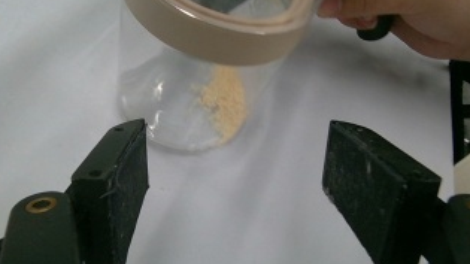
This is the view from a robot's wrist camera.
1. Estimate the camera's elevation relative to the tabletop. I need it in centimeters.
16.2
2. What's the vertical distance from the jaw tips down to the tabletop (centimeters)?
7.0
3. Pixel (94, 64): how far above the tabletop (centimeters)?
0.0
